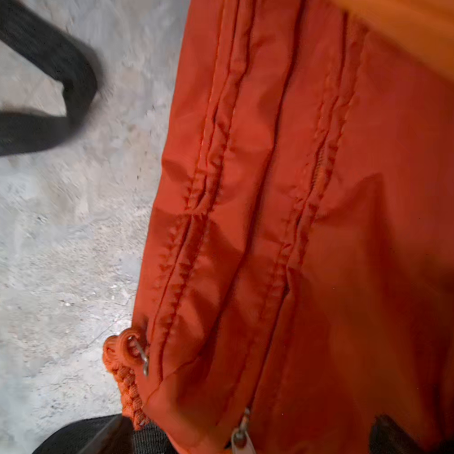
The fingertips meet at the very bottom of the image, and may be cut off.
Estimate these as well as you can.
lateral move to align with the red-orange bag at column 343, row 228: Right: 4.3 cm
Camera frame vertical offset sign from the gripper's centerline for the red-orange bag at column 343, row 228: Up
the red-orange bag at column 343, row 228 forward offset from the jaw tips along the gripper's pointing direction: 6.7 cm
